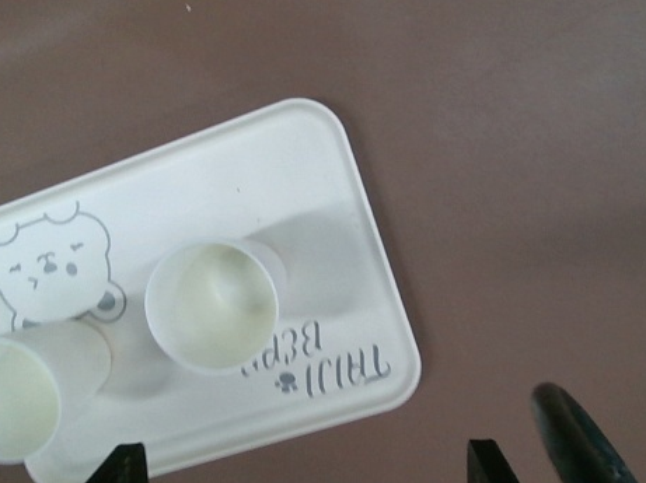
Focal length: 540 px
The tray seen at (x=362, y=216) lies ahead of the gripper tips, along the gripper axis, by 214 mm.
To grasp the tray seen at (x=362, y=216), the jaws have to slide right.
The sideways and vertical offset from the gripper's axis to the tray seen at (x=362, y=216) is 26 mm to the right and 59 mm up.
